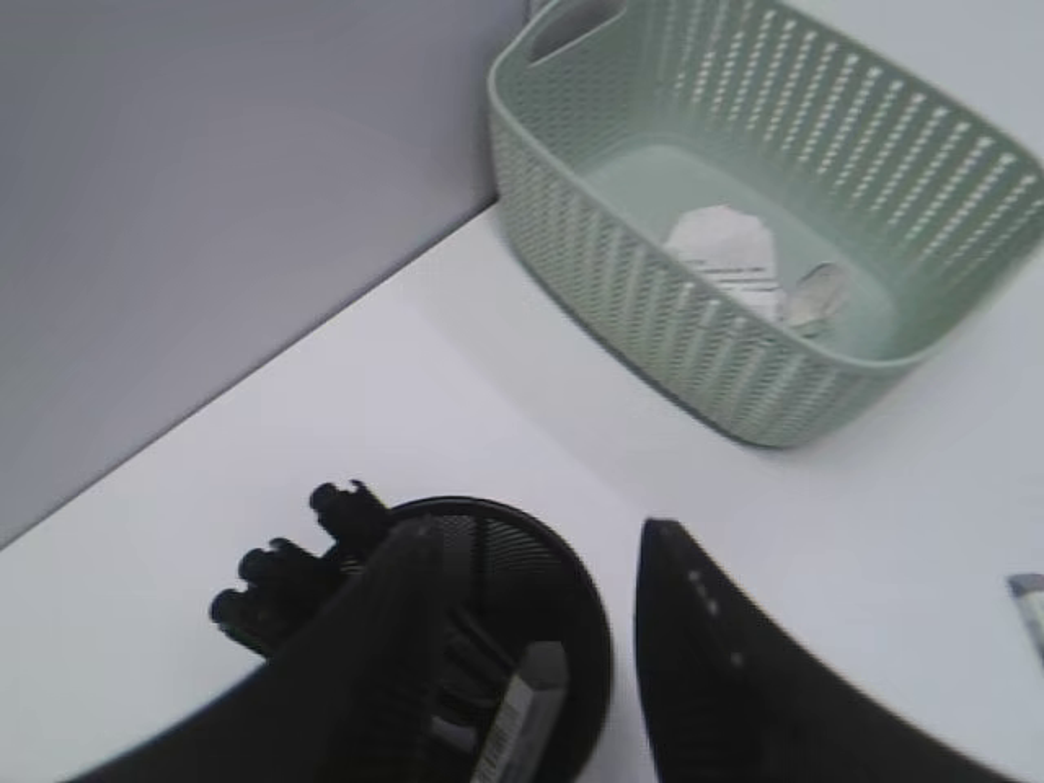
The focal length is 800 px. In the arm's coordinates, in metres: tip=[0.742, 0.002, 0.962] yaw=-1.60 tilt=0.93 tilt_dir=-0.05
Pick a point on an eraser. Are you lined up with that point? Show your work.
Eraser: at (522, 718)
Where the gripper would land if it went straight down: (519, 702)
Gap right in the picture ≈ 0.001 m
Gap up in the picture ≈ -0.004 m
Picture right, in the arm's axes = (cos(yaw), sin(yaw)) = (cos(-1.60), sin(-1.60)) = (-0.029, -1.000)
Picture up, in the arm's axes = (-sin(yaw), cos(yaw)) = (1.000, -0.029)
Move = gap right × picture right + gap up × picture up = 0.001 × (-0.029, -1.000) + (-0.004) × (1.000, -0.029) = (-0.004, -0.001) m
Target = tip + move = (0.742, 0.002) + (-0.004, -0.001) = (0.738, 0.001) m
Distance to move = √((-0.004)² + (-0.001)²) = 0.004 m
Lined up (within 0.02 m)? 0.004 < 0.02, so yes
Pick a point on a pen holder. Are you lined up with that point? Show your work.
Pen holder: at (563, 571)
Where the gripper would land if it went straight down: (519, 702)
Gap right in the picture ≈ 0.011 m
Gap up in the picture ≈ 0.031 m
Picture right, in the arm's axes = (cos(yaw), sin(yaw)) = (cos(-1.60), sin(-1.60)) = (-0.029, -1.000)
Picture up, in the arm's axes = (-sin(yaw), cos(yaw)) = (1.000, -0.029)
Move = gap right × picture right + gap up × picture up = 0.011 × (-0.029, -1.000) + 0.031 × (1.000, -0.029) = (0.031, -0.012) m
Target = tip + move = (0.742, 0.002) + (0.031, -0.012) = (0.773, -0.010) m
Distance to move = √(0.031² + (-0.012)²) = 0.033 m
Lined up (within 0.02 m)? 0.033 ≥ 0.02, so no
